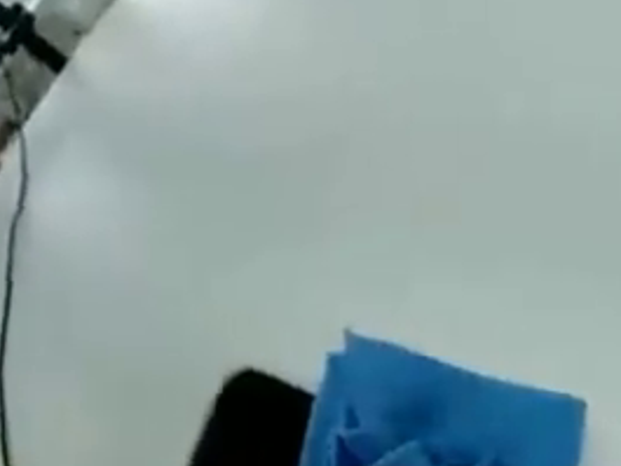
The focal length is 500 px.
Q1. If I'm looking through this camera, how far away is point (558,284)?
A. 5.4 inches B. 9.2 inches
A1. A

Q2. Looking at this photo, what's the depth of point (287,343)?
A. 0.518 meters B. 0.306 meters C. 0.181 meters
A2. C

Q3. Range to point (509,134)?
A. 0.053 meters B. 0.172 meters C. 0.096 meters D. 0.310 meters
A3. B

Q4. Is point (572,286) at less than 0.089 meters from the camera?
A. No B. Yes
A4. A

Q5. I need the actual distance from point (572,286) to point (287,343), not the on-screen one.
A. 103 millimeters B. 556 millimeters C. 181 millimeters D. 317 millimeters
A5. A

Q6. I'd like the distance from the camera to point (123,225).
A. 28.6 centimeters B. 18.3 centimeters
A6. A

